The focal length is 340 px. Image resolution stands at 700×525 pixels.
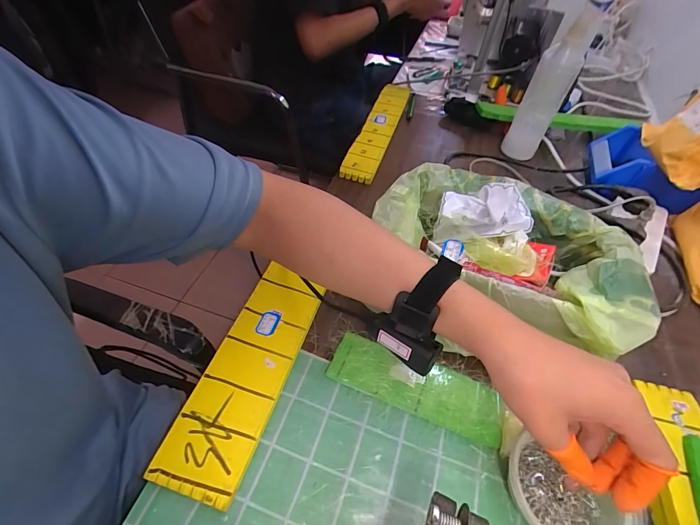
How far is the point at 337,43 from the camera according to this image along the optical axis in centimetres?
85.7

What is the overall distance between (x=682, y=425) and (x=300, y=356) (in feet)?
1.25

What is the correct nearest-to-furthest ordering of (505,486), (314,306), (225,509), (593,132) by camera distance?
(225,509), (505,486), (314,306), (593,132)

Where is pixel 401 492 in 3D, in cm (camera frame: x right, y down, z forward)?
(4.7, 20.8, 31.2)

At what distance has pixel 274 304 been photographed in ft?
1.34

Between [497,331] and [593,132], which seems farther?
[593,132]

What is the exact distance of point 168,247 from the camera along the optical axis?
28.0 centimetres

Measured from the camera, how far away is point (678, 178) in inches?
19.35

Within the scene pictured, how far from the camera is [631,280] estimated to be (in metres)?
0.33

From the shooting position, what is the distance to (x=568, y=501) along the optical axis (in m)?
0.29

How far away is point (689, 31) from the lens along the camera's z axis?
72.2 centimetres

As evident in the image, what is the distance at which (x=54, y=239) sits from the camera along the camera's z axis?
0.23 meters

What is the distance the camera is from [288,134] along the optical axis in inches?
40.00

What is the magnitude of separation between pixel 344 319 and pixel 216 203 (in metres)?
0.22

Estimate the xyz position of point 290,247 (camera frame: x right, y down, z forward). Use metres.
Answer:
(-0.052, -0.013, 0.302)

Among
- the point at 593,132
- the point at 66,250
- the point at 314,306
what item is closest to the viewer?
the point at 66,250

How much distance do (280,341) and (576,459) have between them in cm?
28.2

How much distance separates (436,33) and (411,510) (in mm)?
1217

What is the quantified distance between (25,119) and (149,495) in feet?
0.99

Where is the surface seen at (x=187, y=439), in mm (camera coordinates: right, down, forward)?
(-149, 162, 316)

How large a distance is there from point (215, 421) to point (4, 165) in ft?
0.83

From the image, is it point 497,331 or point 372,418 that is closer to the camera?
point 497,331
